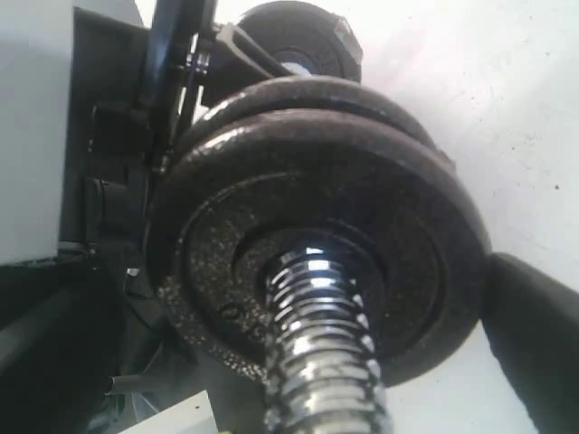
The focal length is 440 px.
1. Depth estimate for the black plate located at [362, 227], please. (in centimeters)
9.1 centimeters from the camera.
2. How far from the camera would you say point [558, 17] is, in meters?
Around 0.206 meters.
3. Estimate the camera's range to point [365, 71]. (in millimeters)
Somewhere near 299 millimeters.
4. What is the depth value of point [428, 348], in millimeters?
Depth: 107 millimeters.
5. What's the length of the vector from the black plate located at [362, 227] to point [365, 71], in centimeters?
Close to 22.9 centimeters.
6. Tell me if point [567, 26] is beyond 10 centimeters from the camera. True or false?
True
